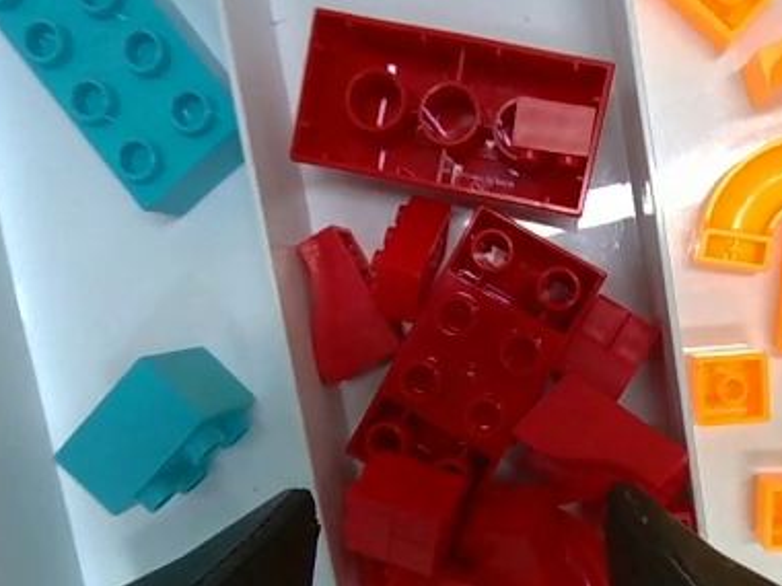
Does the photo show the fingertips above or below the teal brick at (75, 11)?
In the photo, the fingertips are below the teal brick at (75, 11).
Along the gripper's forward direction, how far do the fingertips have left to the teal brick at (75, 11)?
That'd be 3.8 inches.
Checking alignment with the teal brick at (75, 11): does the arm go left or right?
The teal brick at (75, 11)? left.
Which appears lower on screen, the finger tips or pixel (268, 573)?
Pixel (268, 573) is lower in the image.
